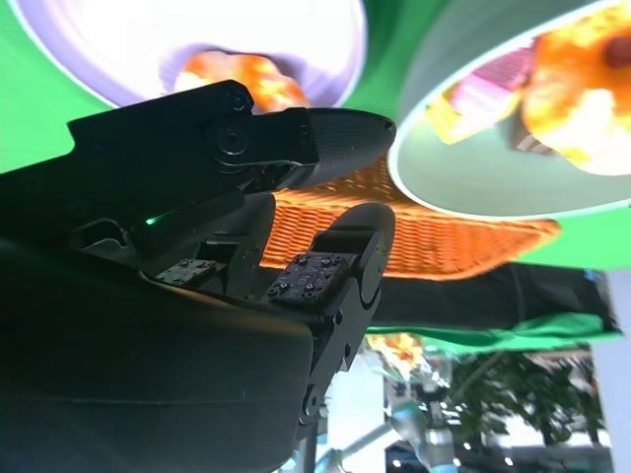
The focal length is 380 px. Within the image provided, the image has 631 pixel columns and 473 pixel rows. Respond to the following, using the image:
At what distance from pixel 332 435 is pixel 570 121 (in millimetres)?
2029

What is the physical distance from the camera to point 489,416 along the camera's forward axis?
3909 mm

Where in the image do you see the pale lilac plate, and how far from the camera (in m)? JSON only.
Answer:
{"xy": [119, 40], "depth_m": 0.243}

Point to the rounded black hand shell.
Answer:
[129, 374]

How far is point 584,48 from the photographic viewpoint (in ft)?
0.627

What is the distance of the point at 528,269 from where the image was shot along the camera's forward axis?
1056 millimetres

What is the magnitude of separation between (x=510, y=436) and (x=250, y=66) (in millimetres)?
4719

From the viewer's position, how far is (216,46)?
248 millimetres

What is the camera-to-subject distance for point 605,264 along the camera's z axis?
70.4 cm

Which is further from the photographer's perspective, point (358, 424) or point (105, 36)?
point (358, 424)

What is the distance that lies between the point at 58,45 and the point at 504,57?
26.2cm

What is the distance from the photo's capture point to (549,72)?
0.655ft

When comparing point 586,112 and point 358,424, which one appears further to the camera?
point 358,424

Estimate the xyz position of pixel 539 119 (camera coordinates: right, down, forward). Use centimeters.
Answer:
(12.3, -6.5, 21.3)

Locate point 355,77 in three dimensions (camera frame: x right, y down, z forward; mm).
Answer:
(22, -103, 248)

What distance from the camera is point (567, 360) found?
9.525 ft

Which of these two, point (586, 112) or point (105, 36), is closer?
point (586, 112)

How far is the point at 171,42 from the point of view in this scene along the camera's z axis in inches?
9.65

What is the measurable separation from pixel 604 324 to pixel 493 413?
11.251 feet
